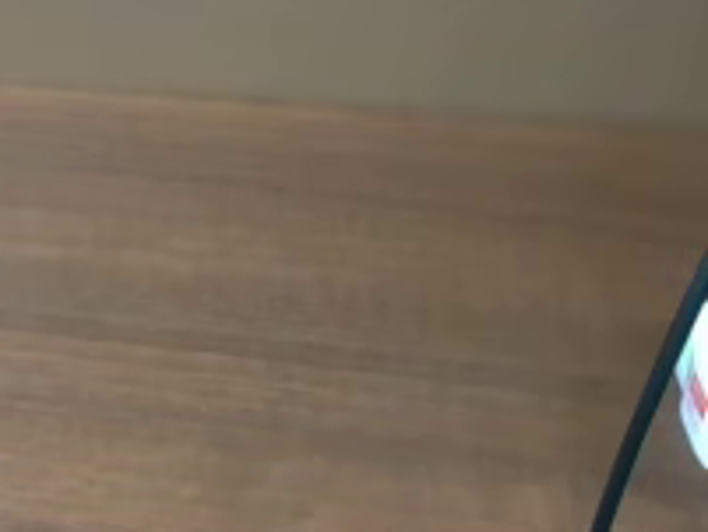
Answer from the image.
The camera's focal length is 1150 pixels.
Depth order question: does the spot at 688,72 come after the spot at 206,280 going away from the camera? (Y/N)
Y
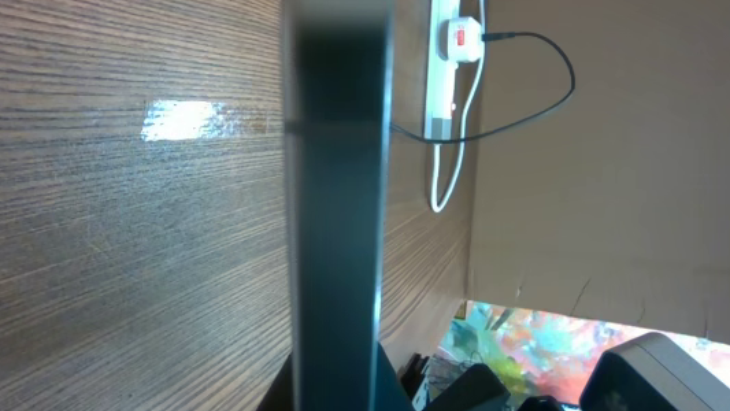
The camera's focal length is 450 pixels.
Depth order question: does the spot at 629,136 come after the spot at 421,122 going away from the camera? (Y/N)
Y
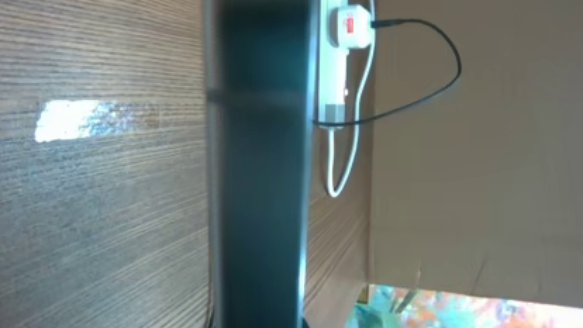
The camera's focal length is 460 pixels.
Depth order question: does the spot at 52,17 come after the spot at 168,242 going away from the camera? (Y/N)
N
